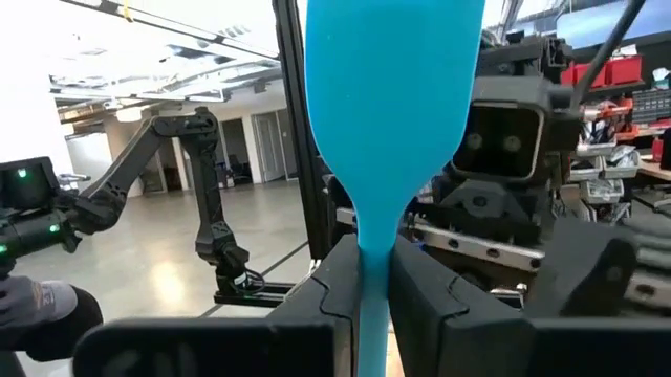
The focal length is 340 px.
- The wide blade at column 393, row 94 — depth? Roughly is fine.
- Roughly 78 mm.
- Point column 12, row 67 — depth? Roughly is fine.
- Roughly 4161 mm.
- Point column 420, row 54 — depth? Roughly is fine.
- Roughly 75 mm.
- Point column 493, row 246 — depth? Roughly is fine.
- Roughly 168 mm.
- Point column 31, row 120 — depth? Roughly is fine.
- Roughly 4467 mm.
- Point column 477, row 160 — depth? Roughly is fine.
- Roughly 182 mm.
